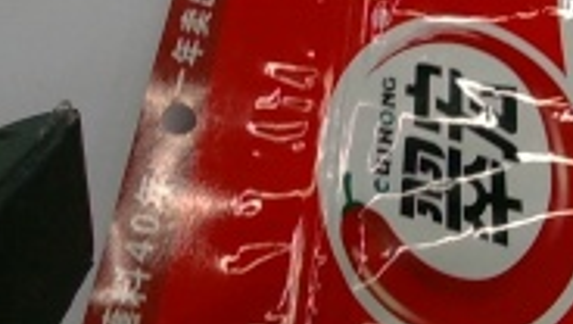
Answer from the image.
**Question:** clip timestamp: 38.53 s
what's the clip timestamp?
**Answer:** 38.53 s

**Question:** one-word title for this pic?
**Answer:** Packaging

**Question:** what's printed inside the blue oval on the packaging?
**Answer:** the oval is white/grey, with bold black characters

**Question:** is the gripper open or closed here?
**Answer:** Can't tell, since only one dark piece shows at the left edge and no opposing finger is visible.

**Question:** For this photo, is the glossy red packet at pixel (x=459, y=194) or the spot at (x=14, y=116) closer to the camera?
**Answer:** The glossy red packet at pixel (x=459, y=194)

